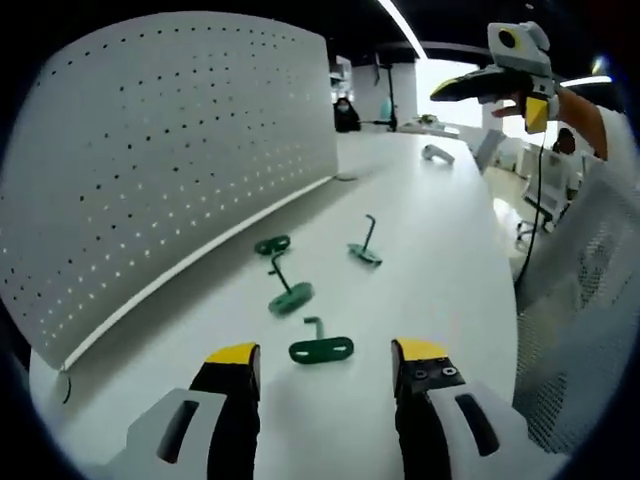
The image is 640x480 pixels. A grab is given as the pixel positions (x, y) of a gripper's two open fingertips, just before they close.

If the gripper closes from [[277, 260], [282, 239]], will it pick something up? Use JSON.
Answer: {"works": true}

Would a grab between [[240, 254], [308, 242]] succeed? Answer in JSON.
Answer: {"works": true}

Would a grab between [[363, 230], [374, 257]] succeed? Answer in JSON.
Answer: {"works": true}

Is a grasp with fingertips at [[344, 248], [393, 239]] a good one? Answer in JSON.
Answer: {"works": true}

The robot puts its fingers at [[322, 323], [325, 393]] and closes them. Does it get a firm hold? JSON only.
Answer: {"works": true}

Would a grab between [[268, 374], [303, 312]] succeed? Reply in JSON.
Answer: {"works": false, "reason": "slips"}

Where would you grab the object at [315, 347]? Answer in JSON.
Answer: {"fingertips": [[322, 335], [323, 377]]}

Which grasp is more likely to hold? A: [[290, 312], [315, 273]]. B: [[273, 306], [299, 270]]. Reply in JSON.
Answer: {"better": "B", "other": "misses"}

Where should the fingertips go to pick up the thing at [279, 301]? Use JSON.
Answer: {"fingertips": [[258, 282], [309, 297]]}

